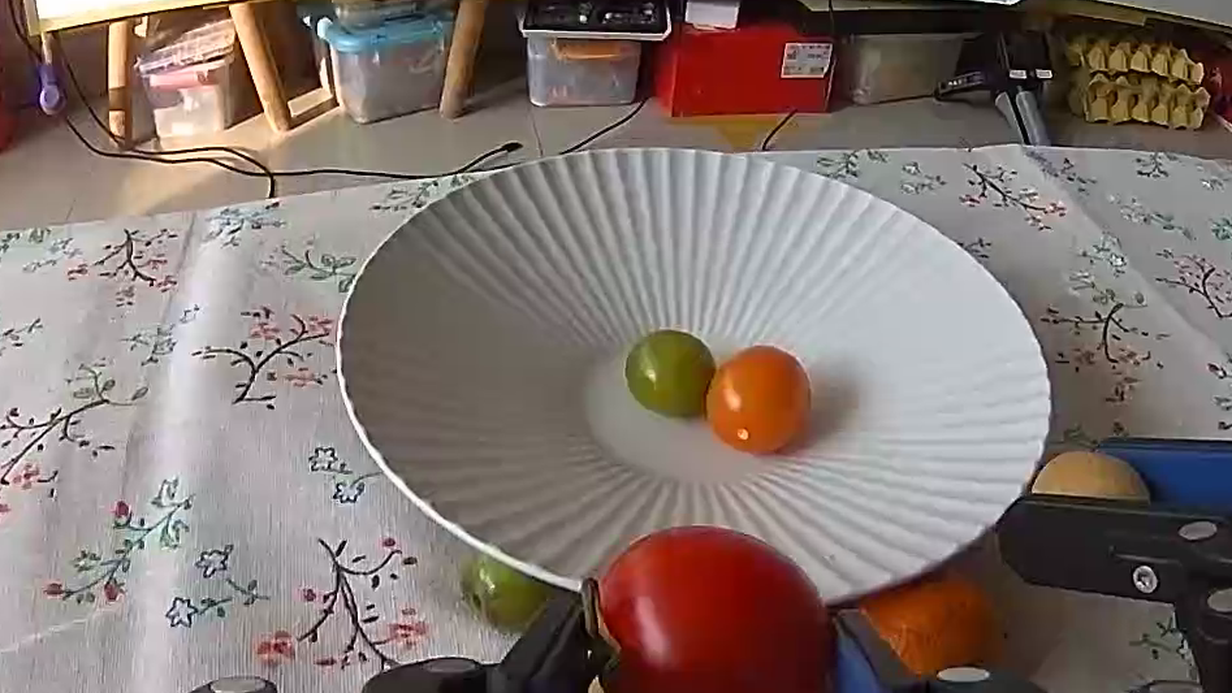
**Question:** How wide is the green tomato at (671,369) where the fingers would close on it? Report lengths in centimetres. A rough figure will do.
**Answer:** About 3 cm, judging by the image.

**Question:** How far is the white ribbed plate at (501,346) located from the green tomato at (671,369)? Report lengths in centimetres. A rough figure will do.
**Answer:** About 5 cm, straight-line.

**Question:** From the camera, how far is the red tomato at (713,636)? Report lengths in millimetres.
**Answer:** Its depth is about 133 mm.

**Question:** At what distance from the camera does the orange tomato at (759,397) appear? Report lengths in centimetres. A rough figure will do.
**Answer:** 28 cm or so.

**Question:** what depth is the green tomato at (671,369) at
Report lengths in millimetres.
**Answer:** That's 290 mm.

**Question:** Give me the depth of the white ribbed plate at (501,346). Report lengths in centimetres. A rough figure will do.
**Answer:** I'd estimate 30 cm.

